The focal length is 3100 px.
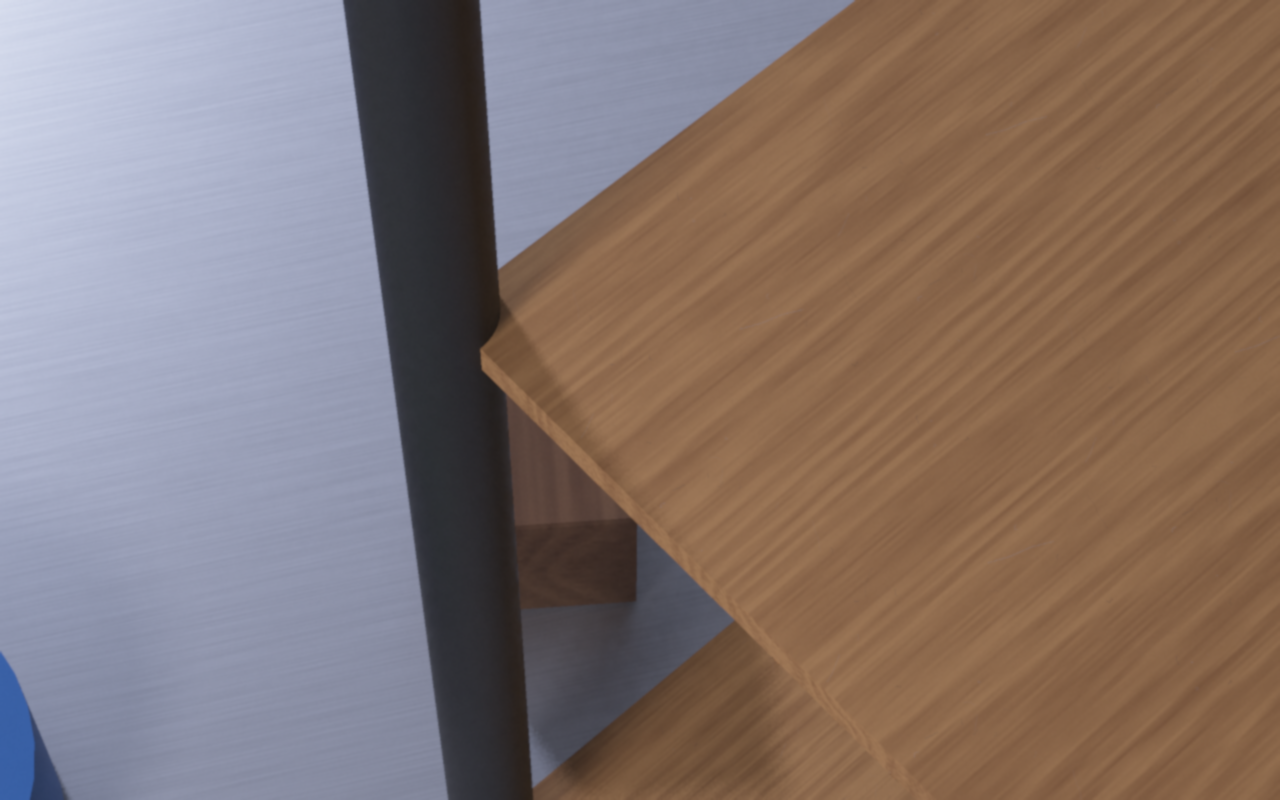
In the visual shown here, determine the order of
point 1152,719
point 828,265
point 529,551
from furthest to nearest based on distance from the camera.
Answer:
point 529,551 → point 828,265 → point 1152,719

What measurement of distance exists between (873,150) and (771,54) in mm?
312

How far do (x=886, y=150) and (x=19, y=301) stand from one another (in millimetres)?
339

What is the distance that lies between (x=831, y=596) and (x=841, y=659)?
0.011 meters

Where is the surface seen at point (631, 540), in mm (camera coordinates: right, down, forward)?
(-2, 34, 741)

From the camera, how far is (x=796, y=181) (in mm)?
542

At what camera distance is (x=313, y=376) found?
803mm

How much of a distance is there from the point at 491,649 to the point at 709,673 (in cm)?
13.6

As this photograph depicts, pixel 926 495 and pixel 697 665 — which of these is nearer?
pixel 926 495

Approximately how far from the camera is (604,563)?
75.1 centimetres

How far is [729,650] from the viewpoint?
0.758 metres

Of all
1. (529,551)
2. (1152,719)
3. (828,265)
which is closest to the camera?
(1152,719)

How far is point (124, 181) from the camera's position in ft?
2.729

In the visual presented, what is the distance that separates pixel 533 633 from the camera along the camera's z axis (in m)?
0.768

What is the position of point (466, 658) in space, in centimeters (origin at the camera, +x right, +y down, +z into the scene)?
(-3.5, 5.3, 63.0)

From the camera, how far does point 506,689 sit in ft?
2.132

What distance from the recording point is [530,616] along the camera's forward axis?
77.0 centimetres

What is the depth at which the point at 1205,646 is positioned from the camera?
0.499 m

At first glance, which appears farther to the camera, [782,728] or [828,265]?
[782,728]

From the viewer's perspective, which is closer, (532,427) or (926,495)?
(926,495)

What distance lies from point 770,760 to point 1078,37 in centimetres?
24.5

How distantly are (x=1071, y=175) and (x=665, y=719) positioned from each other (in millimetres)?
247

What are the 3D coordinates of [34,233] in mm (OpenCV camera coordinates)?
(-161, -44, 824)
